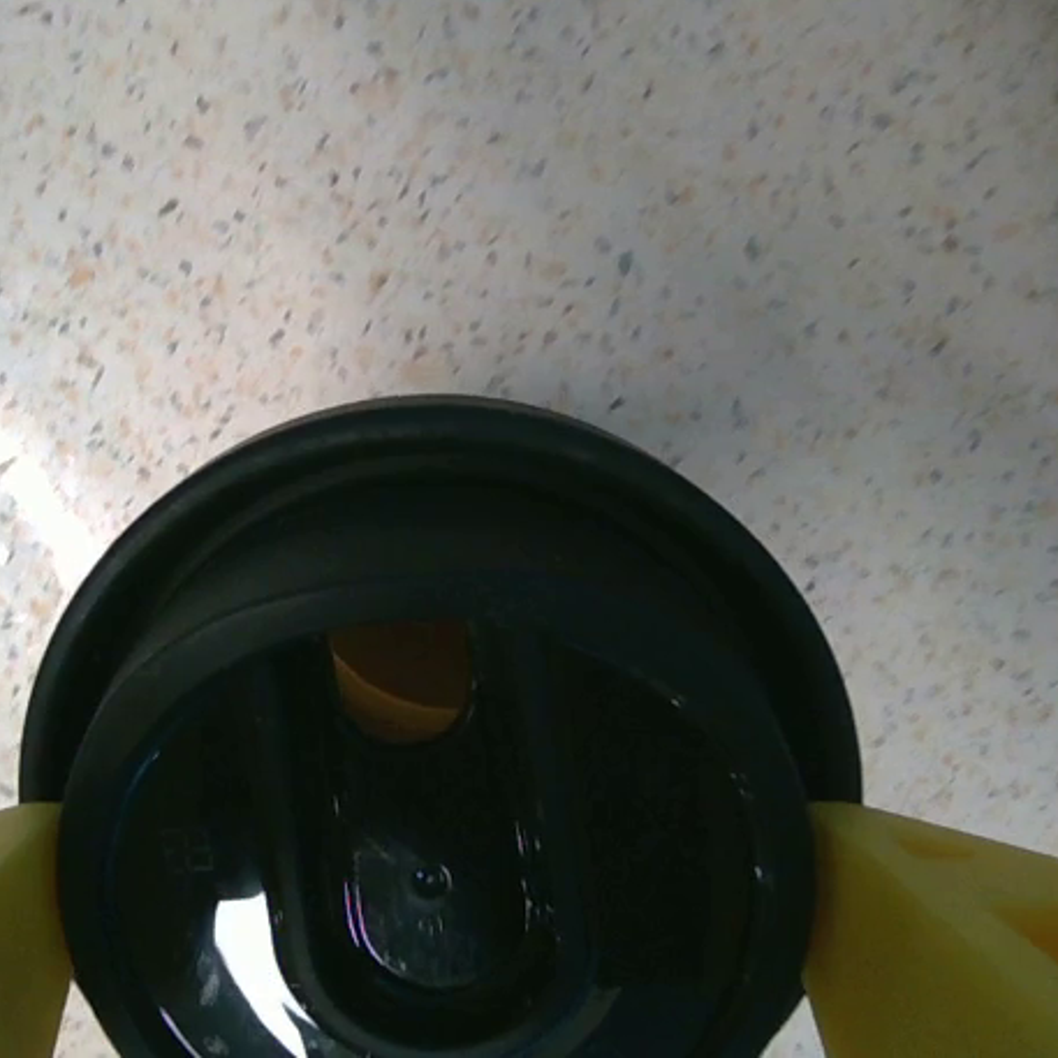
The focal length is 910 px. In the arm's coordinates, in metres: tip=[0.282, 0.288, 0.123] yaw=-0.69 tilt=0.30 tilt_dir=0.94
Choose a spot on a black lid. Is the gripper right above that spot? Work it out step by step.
Black lid: pixel (434, 728)
Going straight down, the gripper lands at: (433, 848)
Offset right in the image ≈ 0.000 m
Offset up in the image ≈ 0.016 m
Image right, in the arm's axes = (cos(yaw), sin(yaw)) = (cos(-0.69), sin(-0.69)) = (0.771, -0.637)
Image up, in the arm's axes = (-sin(yaw), cos(yaw)) = (0.637, 0.771)
Move = offset right × image right + offset up × image up = 0.000 × (0.771, -0.637) + 0.016 × (0.637, 0.771) = (0.010, 0.012) m
Target = tip + move = (0.282, 0.288) + (0.010, 0.012) = (0.292, 0.300) m
Distance to move = √(0.010² + 0.012²) = 0.016 m
Lined up (within 0.02 m)? 0.016 < 0.02, so yes
